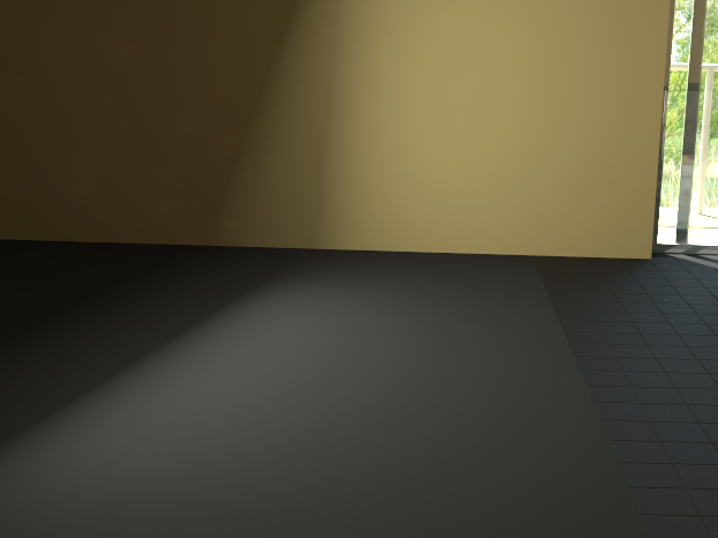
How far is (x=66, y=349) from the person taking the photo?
3811 mm

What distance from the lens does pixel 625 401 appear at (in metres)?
3.33

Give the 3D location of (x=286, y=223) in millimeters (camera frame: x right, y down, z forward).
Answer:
(-376, -241, 5427)

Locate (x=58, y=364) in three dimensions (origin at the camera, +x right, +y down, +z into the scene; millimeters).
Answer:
(-1032, 325, 3654)

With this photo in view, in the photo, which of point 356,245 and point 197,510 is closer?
point 197,510

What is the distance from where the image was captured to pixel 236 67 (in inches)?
207

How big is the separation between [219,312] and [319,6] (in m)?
1.77

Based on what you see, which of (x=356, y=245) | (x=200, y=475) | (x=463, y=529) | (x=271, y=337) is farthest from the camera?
(x=356, y=245)

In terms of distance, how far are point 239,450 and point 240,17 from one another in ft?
9.42

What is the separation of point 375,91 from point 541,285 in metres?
1.34

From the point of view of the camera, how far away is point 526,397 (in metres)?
3.36

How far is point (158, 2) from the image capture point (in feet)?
17.1

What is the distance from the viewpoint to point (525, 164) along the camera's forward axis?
5.26 meters

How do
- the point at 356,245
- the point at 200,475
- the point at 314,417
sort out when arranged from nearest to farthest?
the point at 200,475 → the point at 314,417 → the point at 356,245

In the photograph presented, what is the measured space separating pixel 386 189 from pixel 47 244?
1.78m

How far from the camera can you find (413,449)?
2.96 meters

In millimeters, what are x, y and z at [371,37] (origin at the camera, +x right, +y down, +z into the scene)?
(61, -1177, 5164)

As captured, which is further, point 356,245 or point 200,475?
point 356,245

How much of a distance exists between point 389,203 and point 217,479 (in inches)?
110

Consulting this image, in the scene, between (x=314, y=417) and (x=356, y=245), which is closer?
(x=314, y=417)

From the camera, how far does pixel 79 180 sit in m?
5.45

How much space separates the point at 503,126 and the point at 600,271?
2.95 ft

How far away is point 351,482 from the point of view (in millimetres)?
2757
